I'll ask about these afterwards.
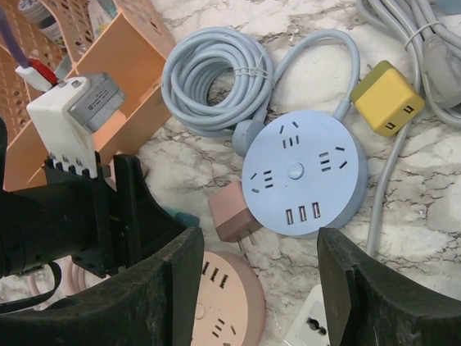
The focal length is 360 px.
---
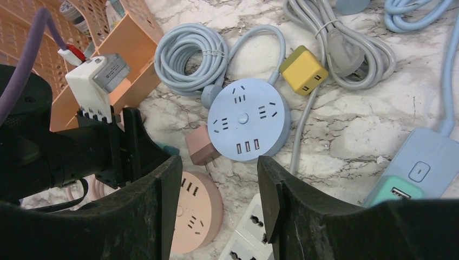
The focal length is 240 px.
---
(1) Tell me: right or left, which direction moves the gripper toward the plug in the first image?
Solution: right
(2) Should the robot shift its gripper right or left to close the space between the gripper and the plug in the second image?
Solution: right
